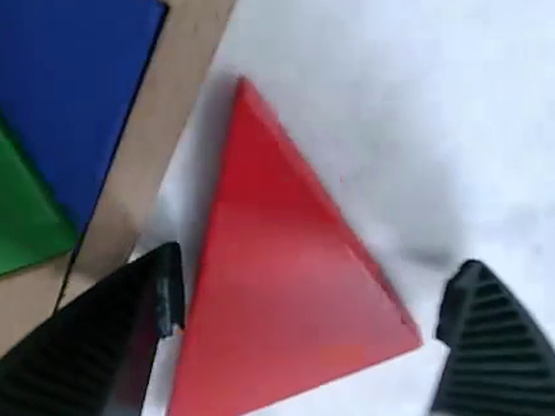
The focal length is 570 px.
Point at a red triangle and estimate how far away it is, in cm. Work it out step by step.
Position in the image: (294, 308)
Edges: (202, 259), (398, 302)
Span in the image = sqrt((398 - 202)**2 + (302 - 259)**2) = 201 px
Physical span ~ 4.2 cm
Depth = focal length * physical span / span in the image = 570 * 4.2 / 201 = 11.9 cm
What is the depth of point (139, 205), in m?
0.113
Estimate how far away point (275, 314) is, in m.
0.122
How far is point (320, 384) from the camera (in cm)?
13.1
